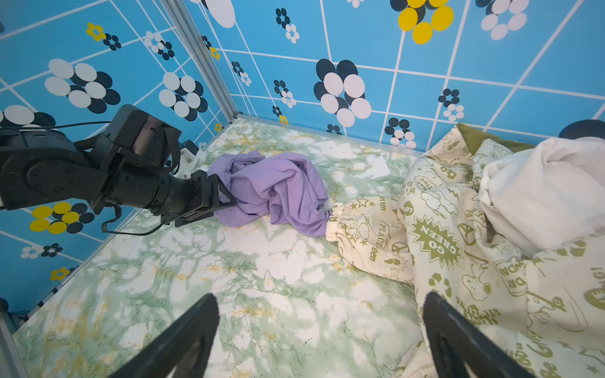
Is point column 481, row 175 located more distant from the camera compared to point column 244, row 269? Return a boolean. False
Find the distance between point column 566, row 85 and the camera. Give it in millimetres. 338
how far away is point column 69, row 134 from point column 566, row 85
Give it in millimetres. 987
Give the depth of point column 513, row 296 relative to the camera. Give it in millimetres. 240
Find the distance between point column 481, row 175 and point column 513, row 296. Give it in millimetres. 191
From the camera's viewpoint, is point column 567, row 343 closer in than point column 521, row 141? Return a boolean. True
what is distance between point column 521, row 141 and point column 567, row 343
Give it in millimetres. 363
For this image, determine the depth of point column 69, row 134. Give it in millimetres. 487
